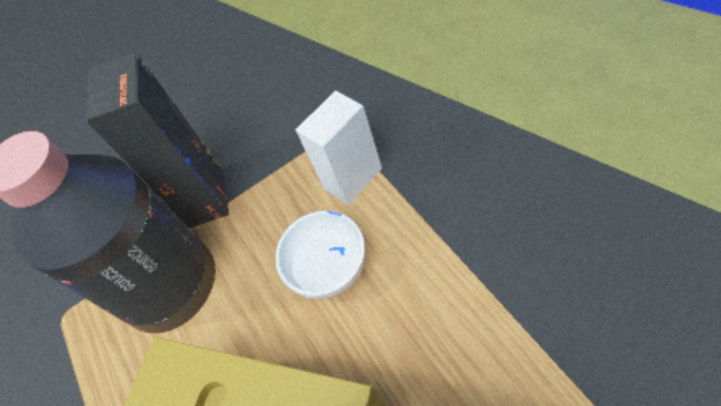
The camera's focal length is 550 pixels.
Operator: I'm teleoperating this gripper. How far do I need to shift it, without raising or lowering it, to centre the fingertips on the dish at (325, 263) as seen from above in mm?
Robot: 116
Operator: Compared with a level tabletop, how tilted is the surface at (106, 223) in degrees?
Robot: 56
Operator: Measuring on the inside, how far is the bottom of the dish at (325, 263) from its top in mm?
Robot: 14
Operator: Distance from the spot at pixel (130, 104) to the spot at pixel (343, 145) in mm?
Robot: 110
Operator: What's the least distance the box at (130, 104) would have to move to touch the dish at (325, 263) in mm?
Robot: 52
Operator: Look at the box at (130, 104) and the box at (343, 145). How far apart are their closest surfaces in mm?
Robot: 63
